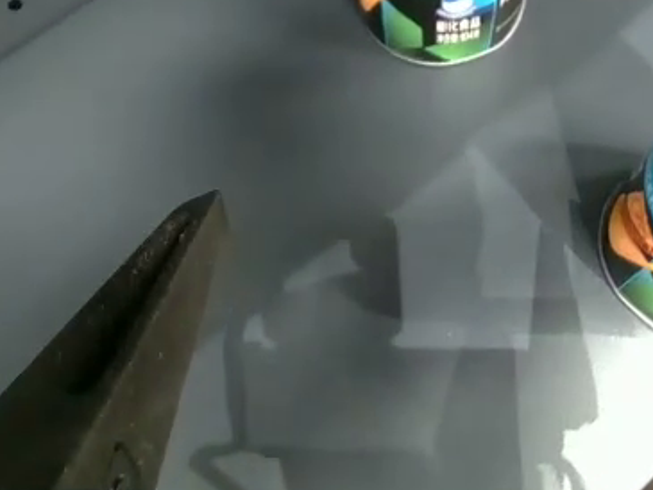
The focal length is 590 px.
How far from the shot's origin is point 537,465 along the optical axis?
167 mm

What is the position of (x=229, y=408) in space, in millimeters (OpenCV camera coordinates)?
(-30, 52, 190)

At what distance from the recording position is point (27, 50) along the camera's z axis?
0.256m

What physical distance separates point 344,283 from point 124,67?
5.06 inches

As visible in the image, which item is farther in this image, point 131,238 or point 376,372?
point 131,238

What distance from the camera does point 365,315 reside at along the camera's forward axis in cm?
19.2

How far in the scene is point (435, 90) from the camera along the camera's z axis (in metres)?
0.216

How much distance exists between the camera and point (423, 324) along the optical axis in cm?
18.7

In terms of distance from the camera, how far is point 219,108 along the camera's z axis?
22.9 cm

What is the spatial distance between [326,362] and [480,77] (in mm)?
119

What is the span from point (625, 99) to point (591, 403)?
0.114 meters

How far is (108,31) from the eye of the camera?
0.826 feet

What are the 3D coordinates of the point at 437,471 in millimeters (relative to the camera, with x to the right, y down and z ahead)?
(34, 68, 172)

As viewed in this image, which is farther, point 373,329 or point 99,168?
point 99,168

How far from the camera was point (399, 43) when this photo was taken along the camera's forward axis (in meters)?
0.216

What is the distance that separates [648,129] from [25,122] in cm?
23.8

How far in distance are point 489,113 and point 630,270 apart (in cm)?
7.9

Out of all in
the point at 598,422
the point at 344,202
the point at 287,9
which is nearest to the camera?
the point at 598,422

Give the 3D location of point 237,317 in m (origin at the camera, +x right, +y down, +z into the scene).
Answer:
(-0.029, 0.024, 0.200)

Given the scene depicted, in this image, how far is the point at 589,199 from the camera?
191mm

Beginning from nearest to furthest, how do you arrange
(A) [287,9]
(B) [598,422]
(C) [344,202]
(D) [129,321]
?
(D) [129,321] < (B) [598,422] < (C) [344,202] < (A) [287,9]

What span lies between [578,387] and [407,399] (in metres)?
0.054

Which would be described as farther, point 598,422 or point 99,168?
point 99,168
